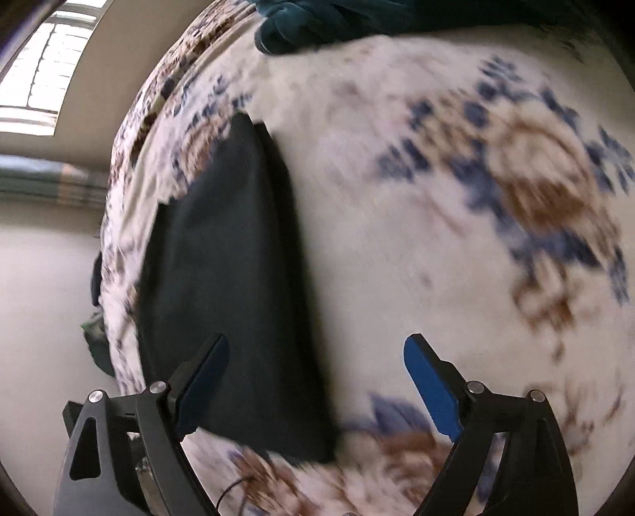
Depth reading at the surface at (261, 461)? approximately 22.5 cm
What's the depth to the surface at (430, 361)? approximately 8.6 cm
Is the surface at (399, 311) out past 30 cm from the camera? no
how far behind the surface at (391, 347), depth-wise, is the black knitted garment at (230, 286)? approximately 4.4 cm
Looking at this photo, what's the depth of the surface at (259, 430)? approximately 18.7 cm
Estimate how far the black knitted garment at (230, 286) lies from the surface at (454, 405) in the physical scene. approximately 20.4 cm
